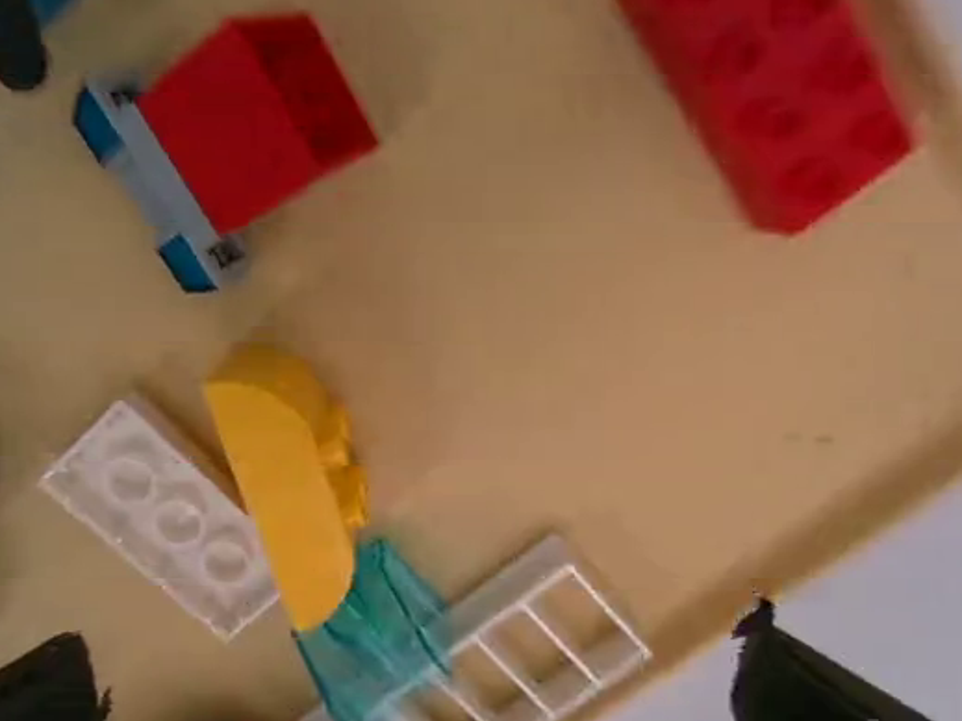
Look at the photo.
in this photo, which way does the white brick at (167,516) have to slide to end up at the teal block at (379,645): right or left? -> right
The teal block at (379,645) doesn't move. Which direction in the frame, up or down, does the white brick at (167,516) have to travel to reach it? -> down
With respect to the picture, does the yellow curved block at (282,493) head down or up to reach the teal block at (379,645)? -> down
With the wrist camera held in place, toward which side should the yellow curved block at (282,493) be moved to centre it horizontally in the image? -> right
